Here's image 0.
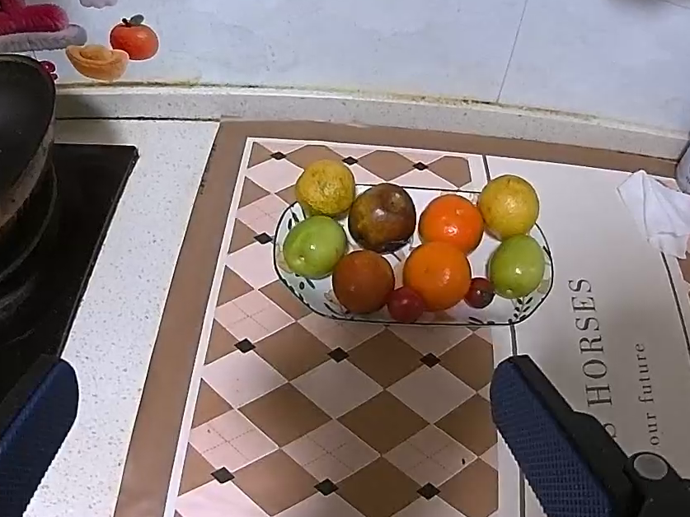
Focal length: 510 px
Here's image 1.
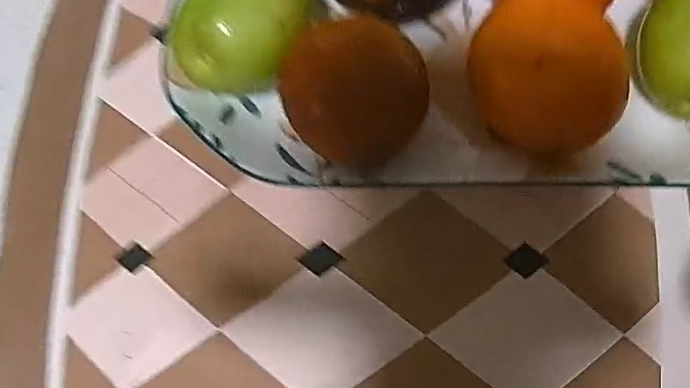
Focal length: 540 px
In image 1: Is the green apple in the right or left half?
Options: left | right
left
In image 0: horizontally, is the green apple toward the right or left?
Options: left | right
right
